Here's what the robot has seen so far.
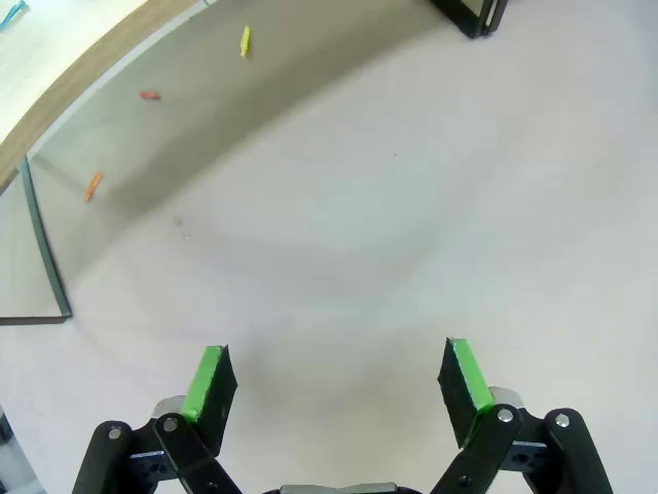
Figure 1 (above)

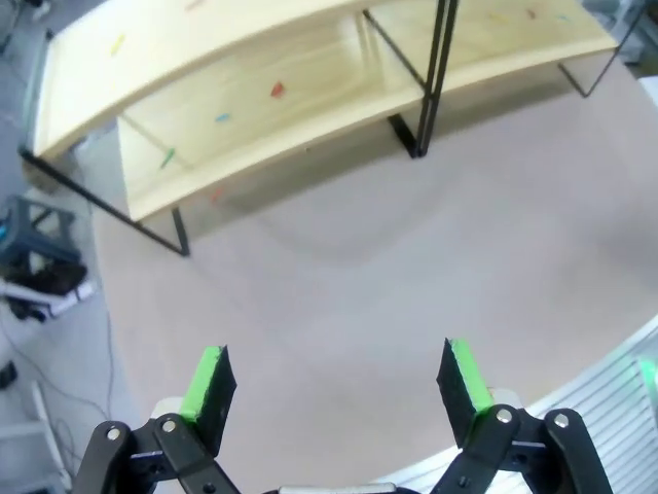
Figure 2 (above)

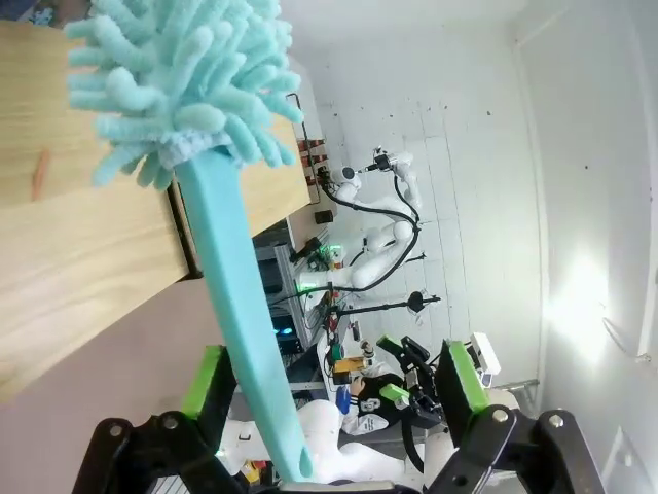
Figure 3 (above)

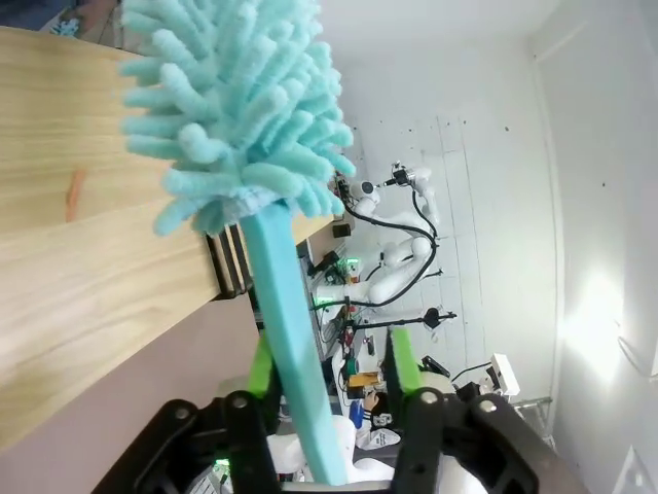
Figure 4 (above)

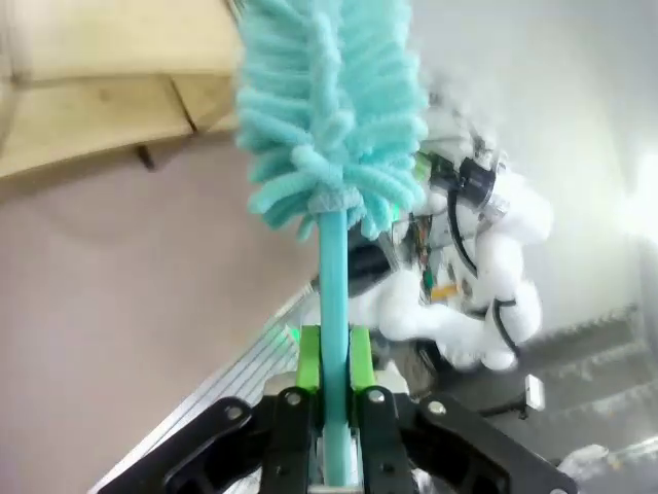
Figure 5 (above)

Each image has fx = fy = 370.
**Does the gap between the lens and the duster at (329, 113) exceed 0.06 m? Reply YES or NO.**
YES

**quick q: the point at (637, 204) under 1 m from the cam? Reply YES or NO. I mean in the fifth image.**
NO

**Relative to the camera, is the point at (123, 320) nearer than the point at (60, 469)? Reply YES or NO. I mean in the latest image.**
NO

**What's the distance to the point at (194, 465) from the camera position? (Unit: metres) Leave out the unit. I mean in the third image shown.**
0.079

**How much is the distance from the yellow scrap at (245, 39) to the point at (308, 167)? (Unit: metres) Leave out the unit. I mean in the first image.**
0.126

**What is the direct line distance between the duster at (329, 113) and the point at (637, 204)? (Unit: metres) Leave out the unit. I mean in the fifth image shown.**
3.634

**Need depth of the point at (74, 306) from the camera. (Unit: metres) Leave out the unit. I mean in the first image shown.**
0.259

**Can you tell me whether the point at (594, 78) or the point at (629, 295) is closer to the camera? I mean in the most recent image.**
point at (594, 78)

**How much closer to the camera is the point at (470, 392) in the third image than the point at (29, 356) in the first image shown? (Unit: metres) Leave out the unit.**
0.158

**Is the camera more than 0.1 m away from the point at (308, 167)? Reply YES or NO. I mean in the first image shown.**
YES

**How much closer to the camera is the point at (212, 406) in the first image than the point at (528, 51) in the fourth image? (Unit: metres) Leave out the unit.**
2.505

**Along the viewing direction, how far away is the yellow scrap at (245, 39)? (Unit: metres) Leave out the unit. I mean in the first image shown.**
0.261

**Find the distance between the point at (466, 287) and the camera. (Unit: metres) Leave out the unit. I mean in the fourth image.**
3.387

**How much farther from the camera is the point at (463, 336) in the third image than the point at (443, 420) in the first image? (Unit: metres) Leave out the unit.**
3.391

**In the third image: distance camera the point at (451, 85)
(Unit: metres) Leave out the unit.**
2.917

